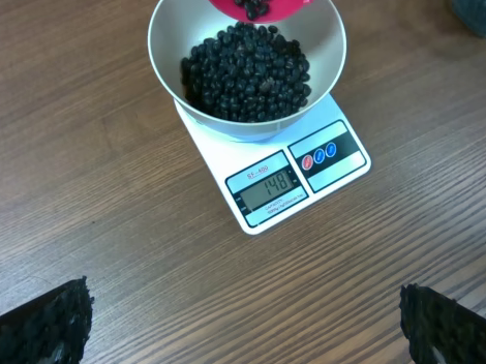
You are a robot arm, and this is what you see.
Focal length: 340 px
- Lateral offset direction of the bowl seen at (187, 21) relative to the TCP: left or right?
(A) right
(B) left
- B
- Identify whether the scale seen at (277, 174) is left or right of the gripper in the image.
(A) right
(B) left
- A
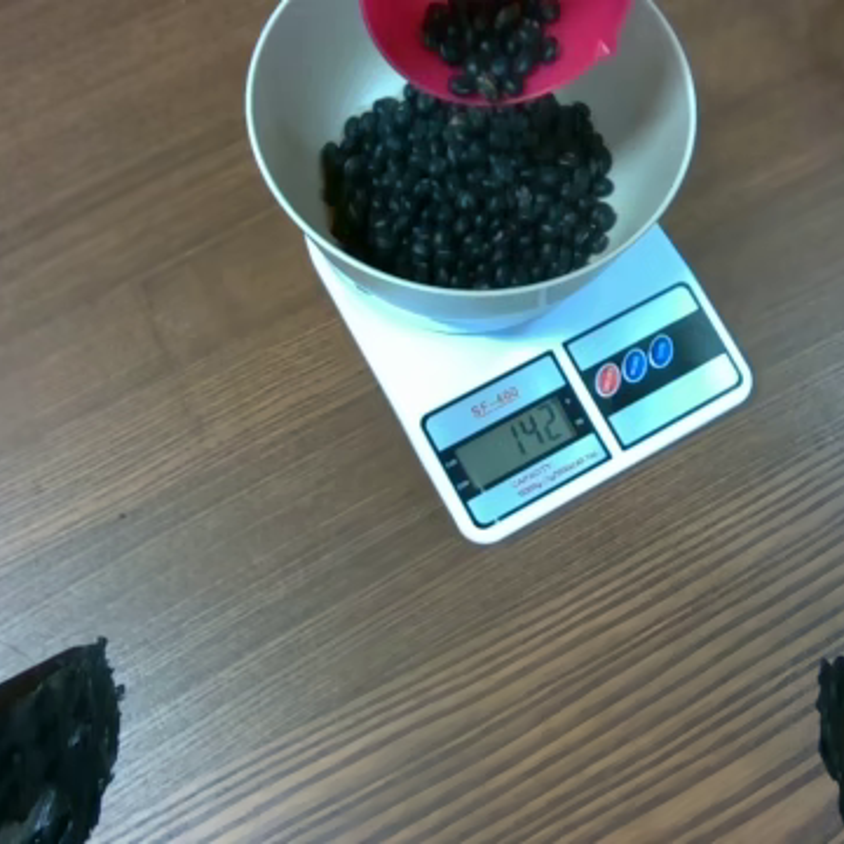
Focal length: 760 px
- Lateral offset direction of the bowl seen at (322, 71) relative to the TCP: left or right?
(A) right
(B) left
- B
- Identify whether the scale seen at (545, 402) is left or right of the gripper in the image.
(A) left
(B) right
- B
